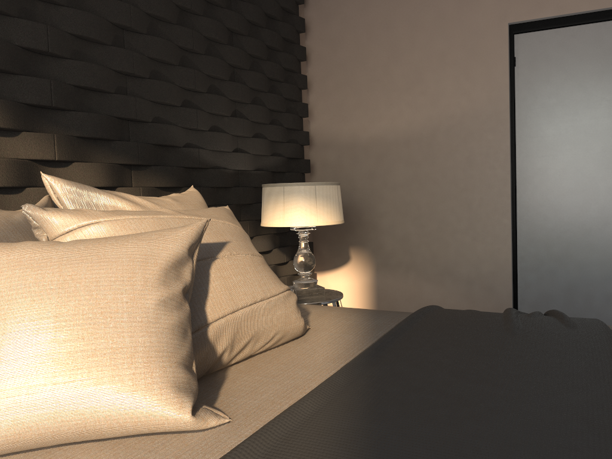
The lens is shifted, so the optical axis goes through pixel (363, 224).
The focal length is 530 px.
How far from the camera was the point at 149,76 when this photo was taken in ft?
7.95

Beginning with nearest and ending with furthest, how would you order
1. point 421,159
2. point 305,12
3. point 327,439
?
point 327,439 < point 421,159 < point 305,12

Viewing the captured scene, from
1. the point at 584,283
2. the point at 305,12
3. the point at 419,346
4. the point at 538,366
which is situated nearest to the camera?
the point at 538,366

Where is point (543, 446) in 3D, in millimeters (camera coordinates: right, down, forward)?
(287, 355, 842)

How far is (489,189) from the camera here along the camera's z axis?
3.46 metres

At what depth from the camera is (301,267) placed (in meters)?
2.89

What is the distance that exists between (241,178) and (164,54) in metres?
0.85

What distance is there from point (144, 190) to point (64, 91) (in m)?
0.53

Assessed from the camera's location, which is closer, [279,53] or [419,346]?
[419,346]

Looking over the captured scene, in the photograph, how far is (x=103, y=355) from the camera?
89 centimetres

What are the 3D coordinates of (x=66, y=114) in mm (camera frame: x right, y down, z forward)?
(-1153, -425, 2037)

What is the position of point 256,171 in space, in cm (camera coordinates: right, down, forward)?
(-65, -32, 319)

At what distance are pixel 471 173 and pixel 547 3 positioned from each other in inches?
44.6

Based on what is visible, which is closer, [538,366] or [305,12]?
[538,366]

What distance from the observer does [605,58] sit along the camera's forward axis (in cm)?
319

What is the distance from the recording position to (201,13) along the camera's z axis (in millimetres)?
2744

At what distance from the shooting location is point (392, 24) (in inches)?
144

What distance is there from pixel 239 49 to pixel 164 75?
624mm

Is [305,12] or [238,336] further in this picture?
[305,12]

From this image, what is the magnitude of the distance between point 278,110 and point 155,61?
1.04 meters

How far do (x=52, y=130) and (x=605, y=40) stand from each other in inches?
118

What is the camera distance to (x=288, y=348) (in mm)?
1445

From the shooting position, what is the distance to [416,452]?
82 centimetres
